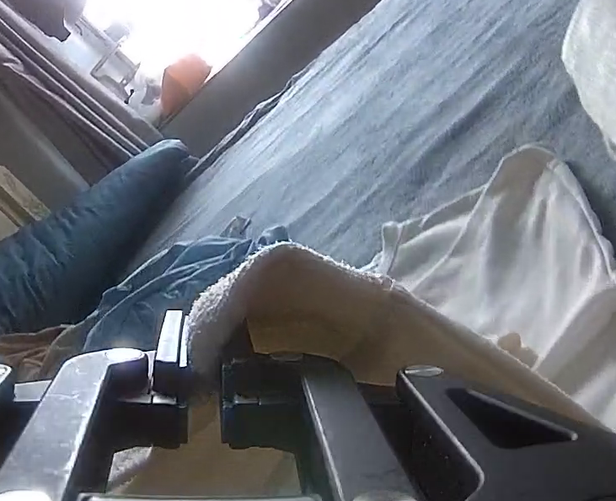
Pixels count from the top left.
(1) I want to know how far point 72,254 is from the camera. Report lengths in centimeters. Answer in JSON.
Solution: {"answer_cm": 142.3}
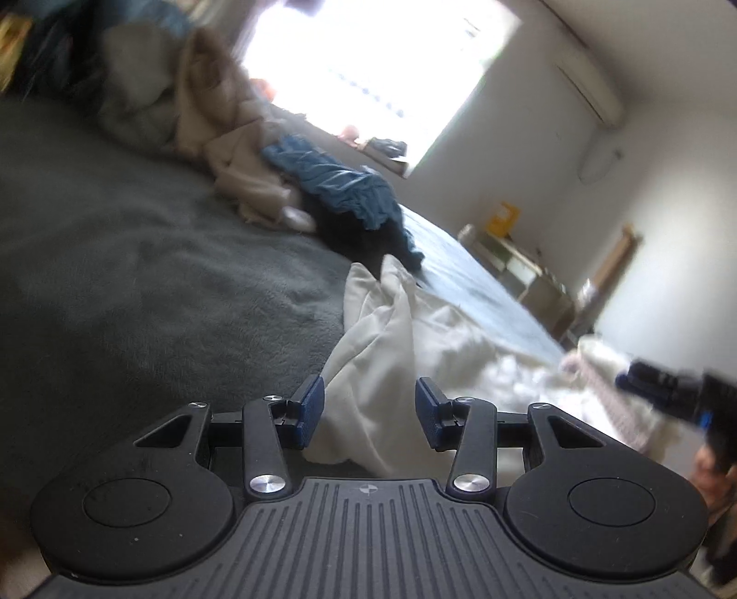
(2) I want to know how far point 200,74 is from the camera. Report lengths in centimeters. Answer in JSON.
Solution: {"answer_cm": 43.2}
